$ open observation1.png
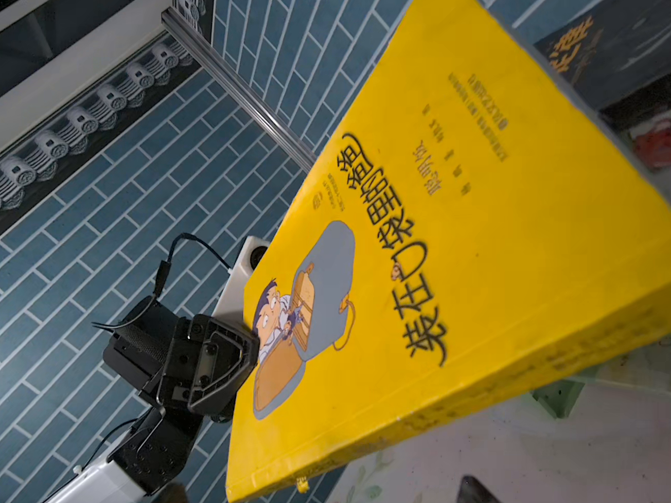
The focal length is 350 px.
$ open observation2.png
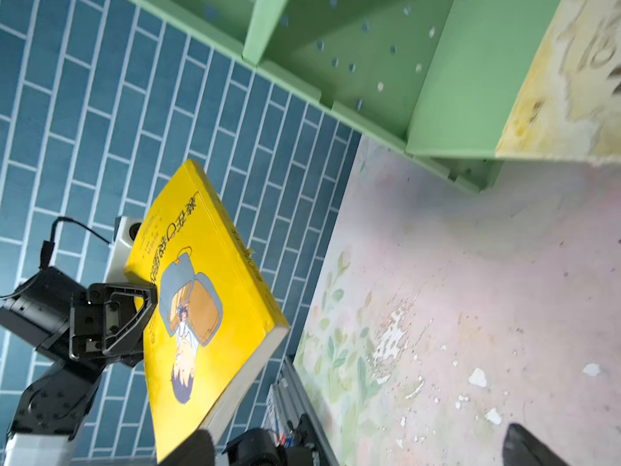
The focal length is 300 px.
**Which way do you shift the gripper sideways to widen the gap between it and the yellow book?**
right

